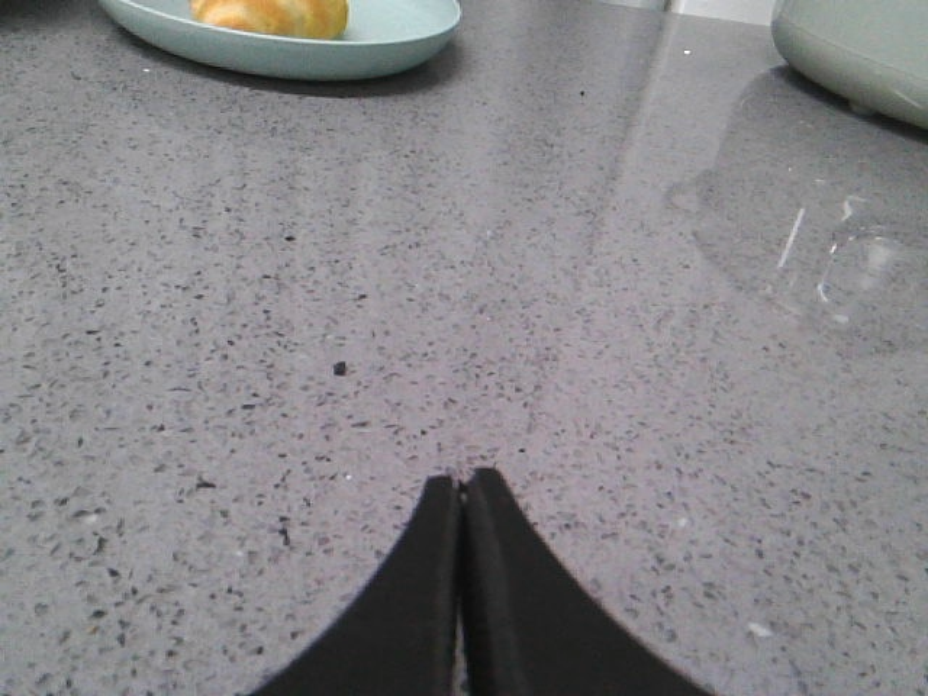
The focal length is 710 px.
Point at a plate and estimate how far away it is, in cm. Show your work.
Location: (371, 42)
Edge pixels: (144, 40), (448, 40)
Apparent span = 448 - 144 = 304 px
Real span: about 15.0 cm
Depth = focal length * real span / apparent span = 710 * 15.0 / 304 = 35.0 cm
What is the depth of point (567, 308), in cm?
24.0
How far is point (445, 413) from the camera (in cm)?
19.0
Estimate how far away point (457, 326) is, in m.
0.221
